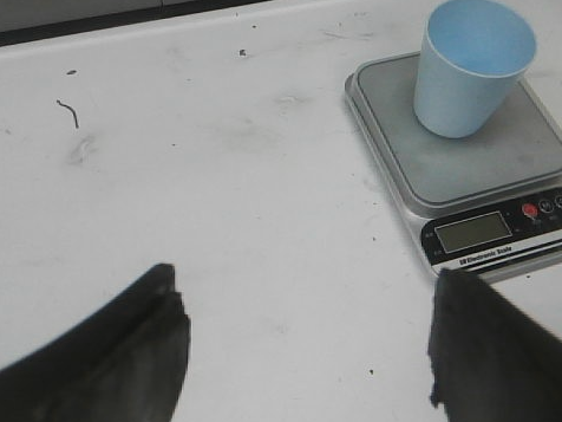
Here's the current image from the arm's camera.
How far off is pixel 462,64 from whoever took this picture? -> Approx. 42.9 centimeters.
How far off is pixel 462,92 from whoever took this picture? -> Approx. 37.8 centimeters.
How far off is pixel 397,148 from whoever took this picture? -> Approx. 42.9 centimeters.
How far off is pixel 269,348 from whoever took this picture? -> Approx. 39.1 centimeters.
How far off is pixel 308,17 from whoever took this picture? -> Approx. 55.0 centimeters.
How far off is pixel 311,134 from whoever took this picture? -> Approx. 48.0 centimeters.
